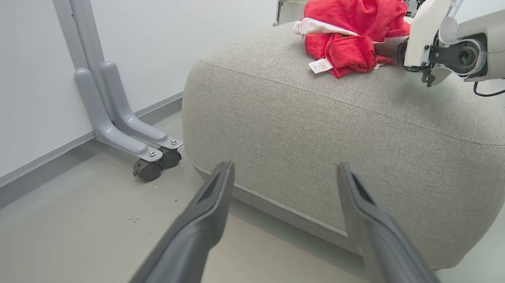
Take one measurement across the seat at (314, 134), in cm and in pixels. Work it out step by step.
True span ≈ 52.3 cm
Edges: (185, 88), (504, 203)
Span in the image = √((504 − 185)² + (203 − 88)²) = 339 px
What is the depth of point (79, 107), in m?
0.593
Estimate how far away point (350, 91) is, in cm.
36.4
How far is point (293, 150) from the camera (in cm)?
39.1
